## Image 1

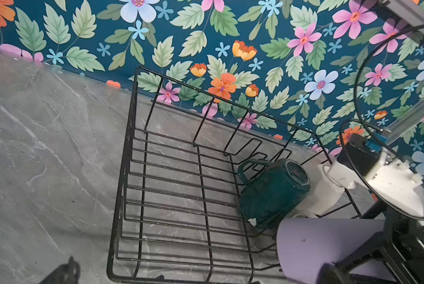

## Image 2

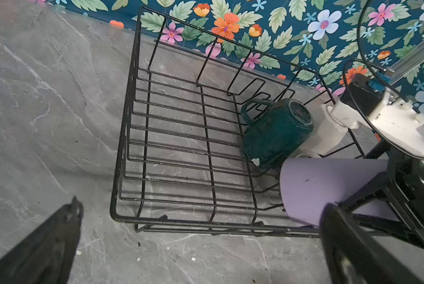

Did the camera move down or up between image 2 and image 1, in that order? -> up
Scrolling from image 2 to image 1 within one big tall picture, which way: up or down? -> up
